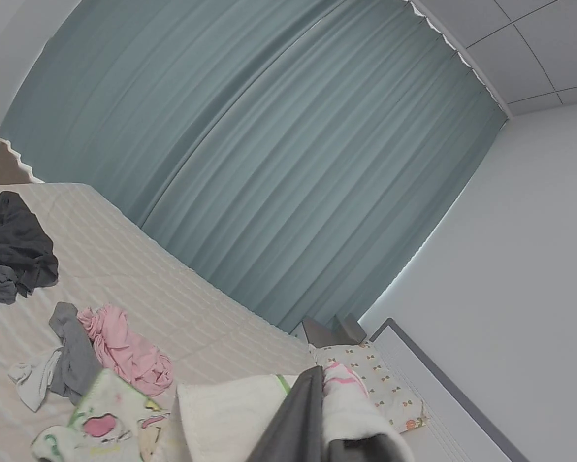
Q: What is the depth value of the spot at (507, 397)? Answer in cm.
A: Somewhere near 62.8 cm.
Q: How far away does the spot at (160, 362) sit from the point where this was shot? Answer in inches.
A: Its depth is about 24.8 in.
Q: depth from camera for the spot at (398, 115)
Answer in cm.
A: Close to 164.4 cm.
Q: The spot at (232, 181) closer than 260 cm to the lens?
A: Yes
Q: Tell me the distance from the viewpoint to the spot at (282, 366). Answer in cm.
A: 111.0 cm or so.
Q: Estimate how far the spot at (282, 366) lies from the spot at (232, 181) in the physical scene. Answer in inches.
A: About 44.9 in, straight-line.
